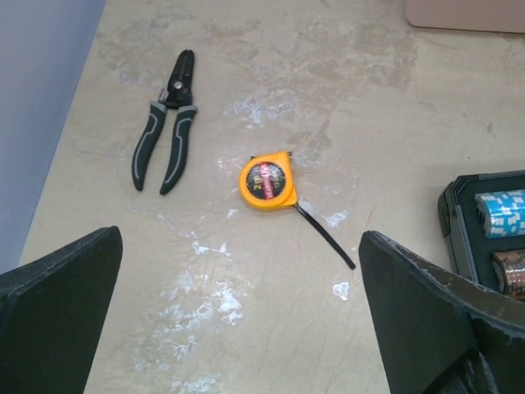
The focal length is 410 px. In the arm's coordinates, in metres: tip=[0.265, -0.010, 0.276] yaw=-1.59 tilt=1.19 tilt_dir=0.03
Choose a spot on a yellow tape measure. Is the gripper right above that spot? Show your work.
Yellow tape measure: pixel (268, 181)
Spot straight below the gripper: (277, 288)
Gap right in the picture ≈ -0.007 m
Gap up in the picture ≈ 0.102 m
Picture right, in the arm's axes = (cos(yaw), sin(yaw)) = (cos(-1.59), sin(-1.59)) = (-0.019, -1.000)
Picture up, in the arm's axes = (-sin(yaw), cos(yaw)) = (1.000, -0.019)
Move = gap right × picture right + gap up × picture up = -0.007 × (-0.019, -1.000) + 0.102 × (1.000, -0.019) = (0.102, 0.005) m
Goal = tip + move = (0.265, -0.010) + (0.102, 0.005) = (0.367, -0.005) m
Length of the move = √(0.102² + 0.005²) = 0.102 m
Lined up (within 0.02 m)? 0.102 ≥ 0.02, so no
